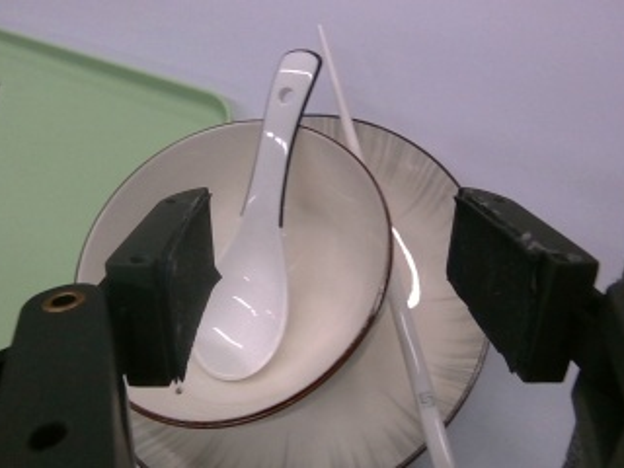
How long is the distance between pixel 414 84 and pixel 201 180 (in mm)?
153

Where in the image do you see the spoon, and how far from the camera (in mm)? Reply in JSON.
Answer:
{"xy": [256, 264], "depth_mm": 179}

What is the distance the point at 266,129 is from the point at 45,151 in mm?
216

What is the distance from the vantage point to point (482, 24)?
27.5 centimetres

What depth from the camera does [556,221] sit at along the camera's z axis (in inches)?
8.11

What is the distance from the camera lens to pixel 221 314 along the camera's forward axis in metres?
0.180

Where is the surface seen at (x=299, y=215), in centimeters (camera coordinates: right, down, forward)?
(-0.6, -0.9, 19.8)

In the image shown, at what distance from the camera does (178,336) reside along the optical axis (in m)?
0.080

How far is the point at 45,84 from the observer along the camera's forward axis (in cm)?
33.6

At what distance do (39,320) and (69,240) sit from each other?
213mm

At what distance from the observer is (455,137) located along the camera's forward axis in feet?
0.785

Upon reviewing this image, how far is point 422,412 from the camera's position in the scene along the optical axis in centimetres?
14.5

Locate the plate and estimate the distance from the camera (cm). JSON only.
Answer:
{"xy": [449, 346], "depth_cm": 17.3}

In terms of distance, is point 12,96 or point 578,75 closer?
point 578,75

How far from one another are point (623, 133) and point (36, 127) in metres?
0.380

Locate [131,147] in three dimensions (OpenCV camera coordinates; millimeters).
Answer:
(-120, -58, 281)

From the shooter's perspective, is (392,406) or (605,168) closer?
(392,406)

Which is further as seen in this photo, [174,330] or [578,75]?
[578,75]

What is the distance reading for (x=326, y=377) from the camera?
0.121m

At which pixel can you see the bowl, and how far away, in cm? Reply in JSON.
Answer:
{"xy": [326, 242], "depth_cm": 19.0}
